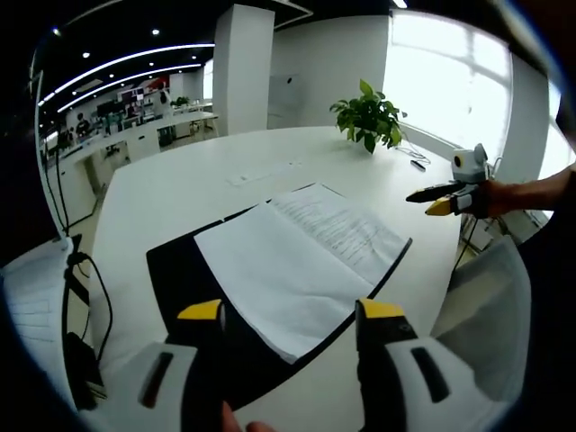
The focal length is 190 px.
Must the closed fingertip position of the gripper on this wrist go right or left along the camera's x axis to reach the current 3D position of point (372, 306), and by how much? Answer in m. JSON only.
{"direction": "right", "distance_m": 0.043}

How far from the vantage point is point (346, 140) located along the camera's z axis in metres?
1.091

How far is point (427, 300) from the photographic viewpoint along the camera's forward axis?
0.828 feet

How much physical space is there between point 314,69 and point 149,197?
310.5cm

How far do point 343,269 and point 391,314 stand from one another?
22.9 cm

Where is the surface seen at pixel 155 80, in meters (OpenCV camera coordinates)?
(-4.844, -4.862, 4.140)

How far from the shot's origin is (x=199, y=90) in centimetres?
543.0

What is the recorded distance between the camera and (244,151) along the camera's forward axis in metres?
0.769

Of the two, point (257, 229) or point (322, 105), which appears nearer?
point (257, 229)

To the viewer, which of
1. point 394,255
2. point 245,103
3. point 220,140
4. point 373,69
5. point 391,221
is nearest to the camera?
point 394,255

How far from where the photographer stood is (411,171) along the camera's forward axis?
2.603 ft

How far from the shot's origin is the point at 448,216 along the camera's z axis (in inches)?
19.19

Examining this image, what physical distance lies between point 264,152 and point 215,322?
30.27 inches

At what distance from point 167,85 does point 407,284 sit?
807.7cm

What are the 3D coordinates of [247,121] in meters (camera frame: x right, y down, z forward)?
(-0.667, -1.497, 2.678)

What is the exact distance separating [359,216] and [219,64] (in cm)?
308.8

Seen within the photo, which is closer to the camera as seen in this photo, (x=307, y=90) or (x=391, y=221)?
(x=391, y=221)

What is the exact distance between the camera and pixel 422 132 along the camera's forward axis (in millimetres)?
1748

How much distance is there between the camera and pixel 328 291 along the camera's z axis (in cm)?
27.0

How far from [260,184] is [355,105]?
69.0 centimetres

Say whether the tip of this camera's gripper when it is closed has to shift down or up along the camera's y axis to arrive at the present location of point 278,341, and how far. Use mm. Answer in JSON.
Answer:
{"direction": "down", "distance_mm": 103}

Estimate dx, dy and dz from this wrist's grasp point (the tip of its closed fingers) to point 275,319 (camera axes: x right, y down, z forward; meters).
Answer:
(-0.023, 0.082, 0.116)

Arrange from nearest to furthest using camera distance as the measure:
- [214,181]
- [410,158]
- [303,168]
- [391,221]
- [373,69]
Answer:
[391,221] < [214,181] < [303,168] < [410,158] < [373,69]

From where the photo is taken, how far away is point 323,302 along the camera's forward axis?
0.831 feet

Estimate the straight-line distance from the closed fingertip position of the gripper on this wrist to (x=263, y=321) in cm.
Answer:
14.6

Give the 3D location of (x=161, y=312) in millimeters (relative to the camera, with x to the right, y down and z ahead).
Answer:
(-194, 146, 210)

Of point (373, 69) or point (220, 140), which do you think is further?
point (373, 69)
